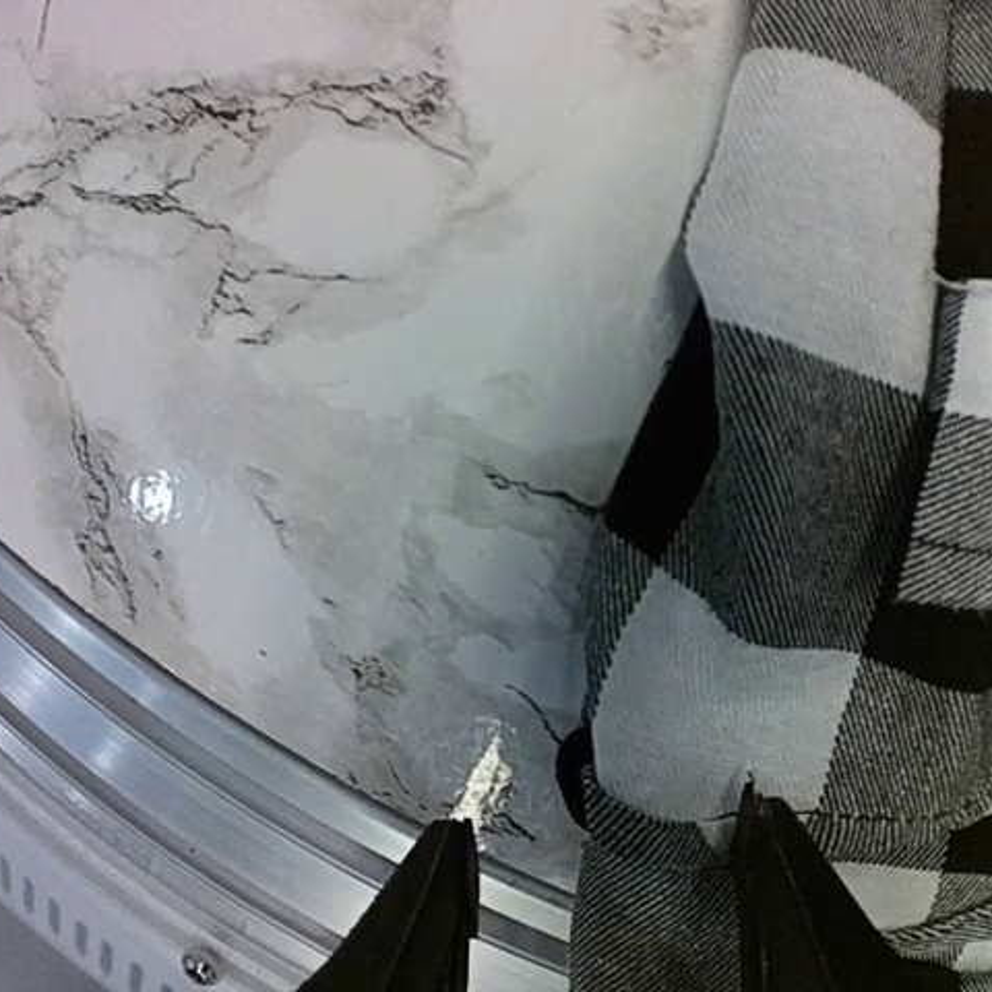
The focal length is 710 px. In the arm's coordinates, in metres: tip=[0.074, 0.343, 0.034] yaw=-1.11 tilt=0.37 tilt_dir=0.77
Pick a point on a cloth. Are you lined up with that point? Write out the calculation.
Cloth: at (924, 577)
Where the gripper would land: (591, 832)
Error right in the image: about 0.044 m
Error up in the image: about 0.041 m
Image right, in the arm's axes = (cos(yaw), sin(yaw)) = (cos(-1.11), sin(-1.11)) = (0.445, -0.896)
Image up, in the arm's axes = (-sin(yaw), cos(yaw)) = (0.896, 0.445)
Move = error right * image right + error up * image up = 0.044 * (0.445, -0.896) + 0.041 * (0.896, 0.445) = (0.056, -0.021) m
Goal = tip + move = (0.074, 0.343) + (0.056, -0.021) = (0.130, 0.322) m
Length of the move = sqrt(0.056^2 + (-0.021)^2) = 0.060 m
Lined up (within 0.02 m)? 0.060 >= 0.02, so no
